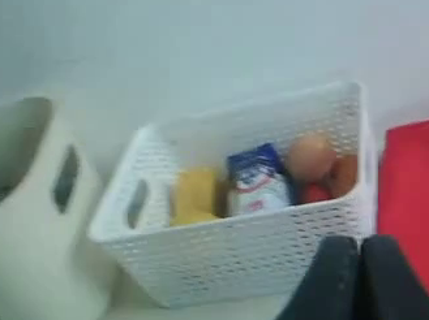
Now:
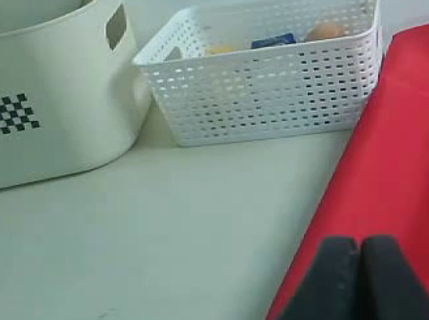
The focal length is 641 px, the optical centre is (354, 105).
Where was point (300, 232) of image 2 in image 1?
out of view
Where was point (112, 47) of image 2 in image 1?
[65, 209]
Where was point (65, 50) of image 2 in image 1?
[8, 242]
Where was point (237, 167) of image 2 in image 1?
out of view
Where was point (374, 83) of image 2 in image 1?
[371, 227]
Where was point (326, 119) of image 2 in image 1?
hidden
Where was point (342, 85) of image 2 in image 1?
hidden
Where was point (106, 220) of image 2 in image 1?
out of view
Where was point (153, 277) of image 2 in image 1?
out of view
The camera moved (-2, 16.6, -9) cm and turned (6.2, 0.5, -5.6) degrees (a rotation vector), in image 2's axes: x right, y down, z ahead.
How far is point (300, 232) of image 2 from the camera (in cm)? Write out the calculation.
Match in image 1: out of view, so can't triangulate
Depth ≈ 45.3 cm
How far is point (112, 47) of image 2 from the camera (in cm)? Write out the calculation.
Match in image 1: (65, 209)
Lens distortion: small
Without the rotation = (65, 209) rotated by (-6.2, -0.5, 5.6) degrees = (39, 252)
Parallax in y = 252 - 47 = 205 px
Pixels from centre = 252 - 105 = 147 px
Depth = (focal length × move down - pixels from centre × move ahead) / parallax = (641 × 16.6 - 147 × (-9)) / 205 = (10640.6 - (-1323)) / 205 = 11963.6 / 205 = 58.4 cm
